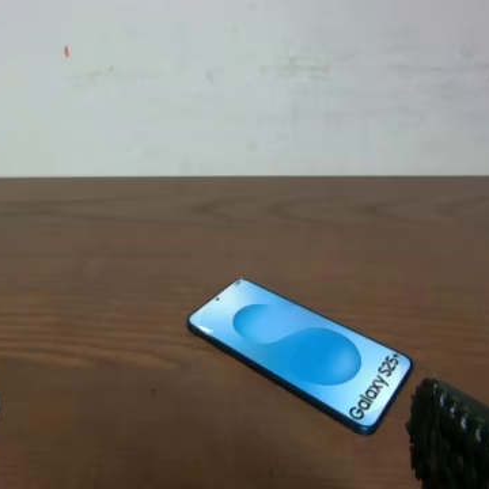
Prompt: Length of the phone in cm?
Response: That's around 15.3 cm.

Prompt: What's the range from the camera to the phone in cm?
Response: The depth is 30.3 cm.

